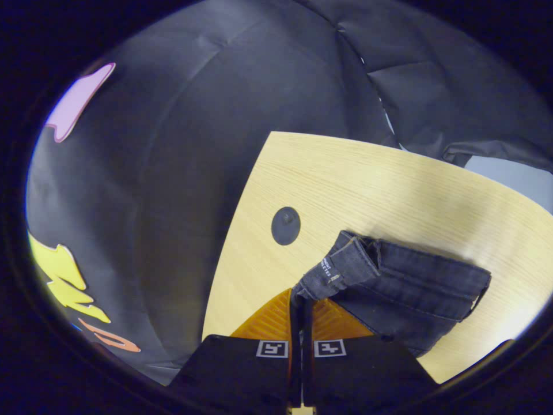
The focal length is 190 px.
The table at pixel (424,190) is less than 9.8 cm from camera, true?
no
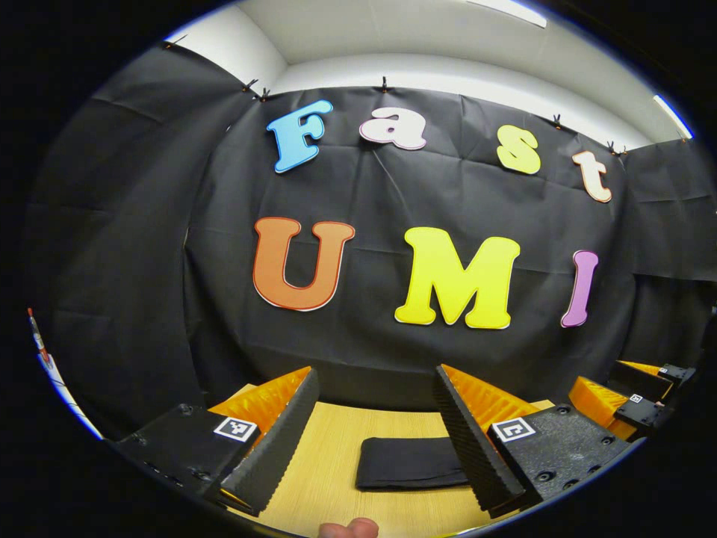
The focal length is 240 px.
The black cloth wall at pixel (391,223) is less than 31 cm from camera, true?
no
